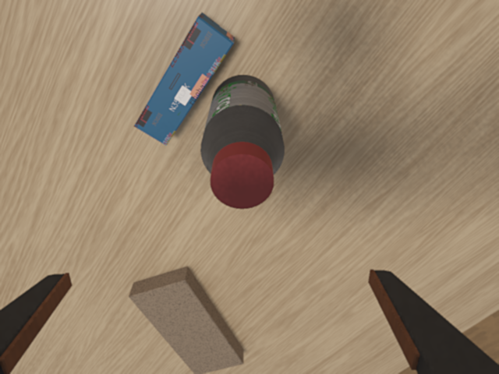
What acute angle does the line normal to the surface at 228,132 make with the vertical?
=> Approx. 65°.
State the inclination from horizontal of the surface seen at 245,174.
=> Approx. 0°.
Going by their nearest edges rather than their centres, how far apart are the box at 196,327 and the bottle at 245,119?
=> Approx. 143 mm.
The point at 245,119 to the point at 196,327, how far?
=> Approx. 257 mm.
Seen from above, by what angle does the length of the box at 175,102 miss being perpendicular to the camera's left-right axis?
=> Approx. 37°.
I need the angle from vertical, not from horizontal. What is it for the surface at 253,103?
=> Approx. 0°.
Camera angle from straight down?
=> Approx. 32°.
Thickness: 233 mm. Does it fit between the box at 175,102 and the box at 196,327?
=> No.
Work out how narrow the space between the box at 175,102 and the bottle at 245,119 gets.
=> Approx. 9 mm.
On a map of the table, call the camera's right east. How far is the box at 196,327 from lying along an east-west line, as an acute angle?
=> Approx. 69°.
